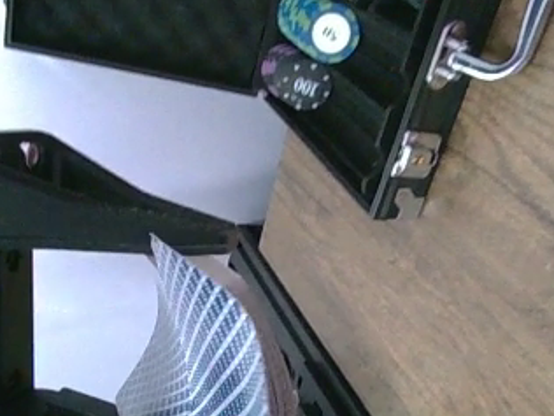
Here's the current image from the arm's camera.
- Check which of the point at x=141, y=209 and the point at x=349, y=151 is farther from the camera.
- the point at x=349, y=151
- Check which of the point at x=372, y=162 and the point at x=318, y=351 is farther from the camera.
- the point at x=318, y=351
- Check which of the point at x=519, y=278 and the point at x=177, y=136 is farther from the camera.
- the point at x=177, y=136
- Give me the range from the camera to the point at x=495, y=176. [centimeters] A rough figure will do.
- 37 cm
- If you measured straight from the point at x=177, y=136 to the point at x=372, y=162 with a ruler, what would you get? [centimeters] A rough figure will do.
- 26 cm
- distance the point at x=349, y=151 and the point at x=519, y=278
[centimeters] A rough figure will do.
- 16 cm
